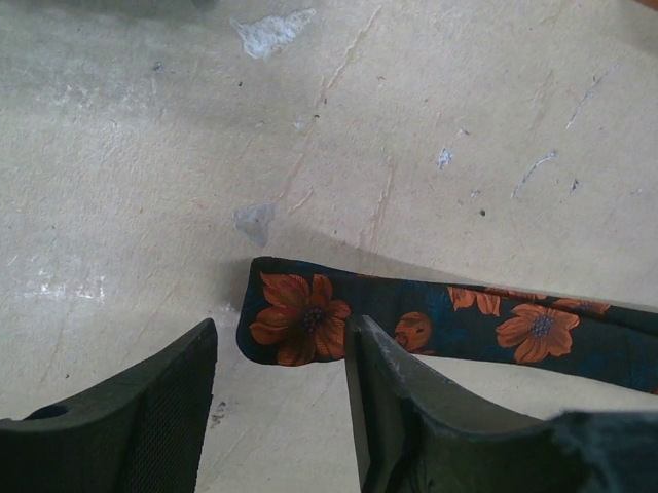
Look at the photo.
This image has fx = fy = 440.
The spot at (248,458) has a depth from the camera of 205 millimetres.
As the crow flies, the spot at (43,357) to the spot at (73,271) is 38 millimetres.
The spot at (303,254) sits 186 millimetres from the camera.
Looking through the camera, the spot at (282,147) is about 173 millimetres away.
A straight line from the spot at (223,464) to the spot at (303,254) would be 107 millimetres long.
Seen from the camera, the spot at (43,357) lies at a depth of 169 millimetres.
